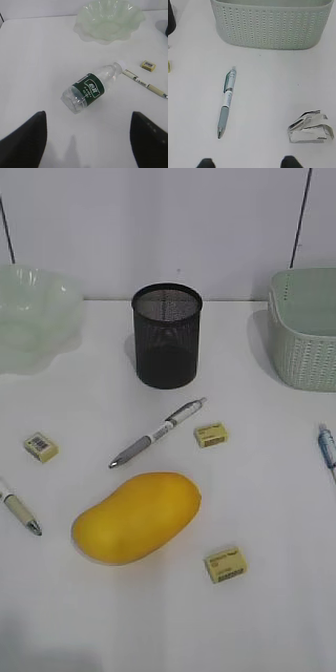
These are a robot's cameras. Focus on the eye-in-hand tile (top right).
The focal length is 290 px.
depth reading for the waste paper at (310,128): 401 mm
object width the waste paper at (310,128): 57 mm
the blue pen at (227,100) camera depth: 436 mm
